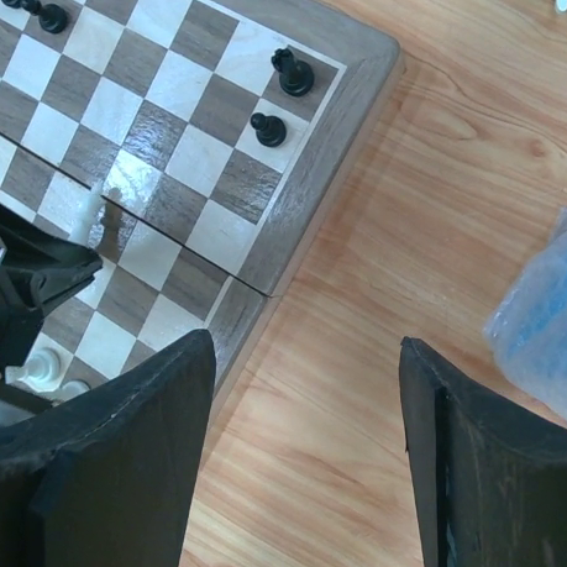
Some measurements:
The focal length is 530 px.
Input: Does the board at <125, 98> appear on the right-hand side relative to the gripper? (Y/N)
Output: N
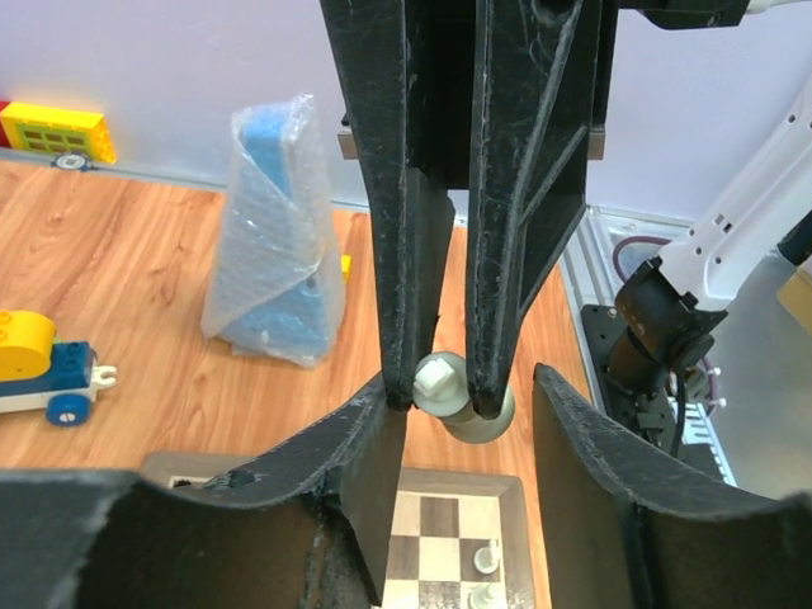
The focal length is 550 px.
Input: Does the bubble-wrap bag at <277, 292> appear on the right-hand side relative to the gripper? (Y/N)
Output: N
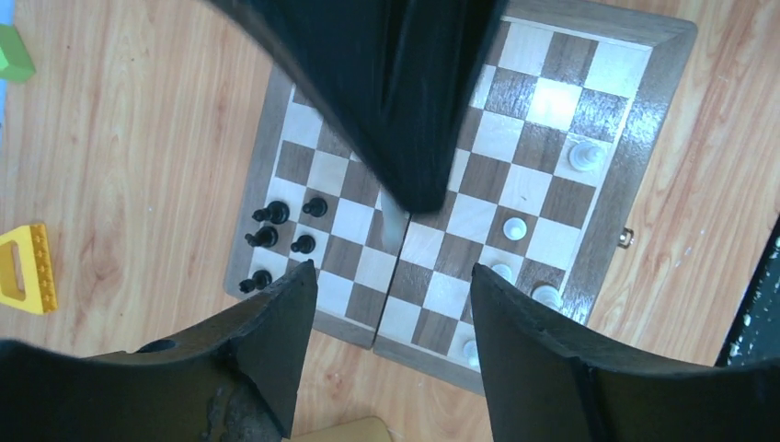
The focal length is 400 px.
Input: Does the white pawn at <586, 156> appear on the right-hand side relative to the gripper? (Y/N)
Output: Y
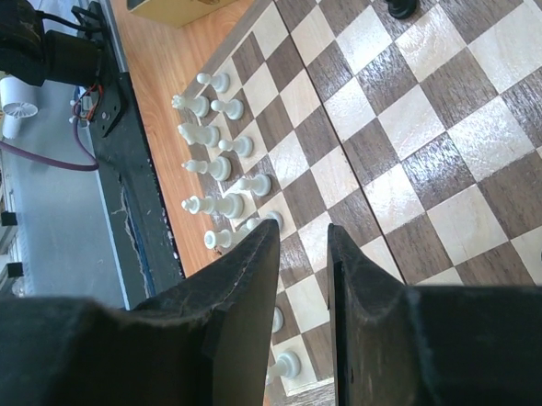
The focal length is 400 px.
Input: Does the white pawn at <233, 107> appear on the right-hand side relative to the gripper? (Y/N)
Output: N
